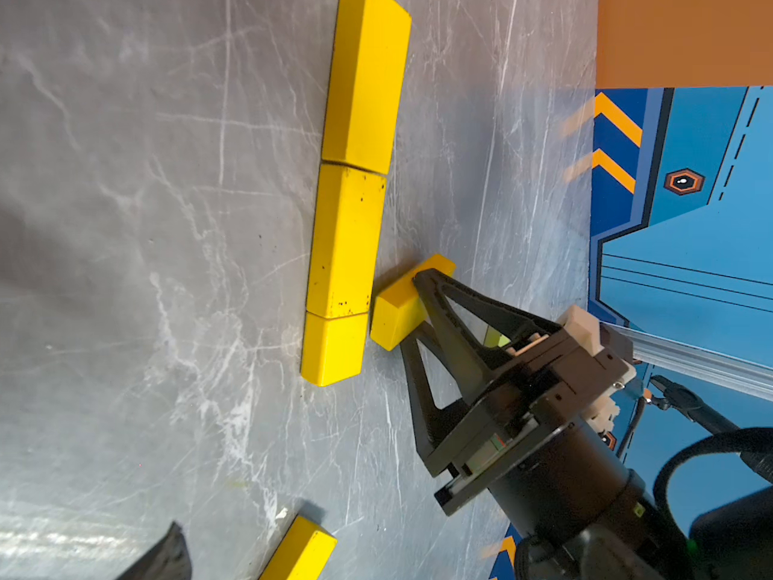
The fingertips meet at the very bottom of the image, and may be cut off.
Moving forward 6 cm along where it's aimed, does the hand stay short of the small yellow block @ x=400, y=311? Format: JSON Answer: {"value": true}
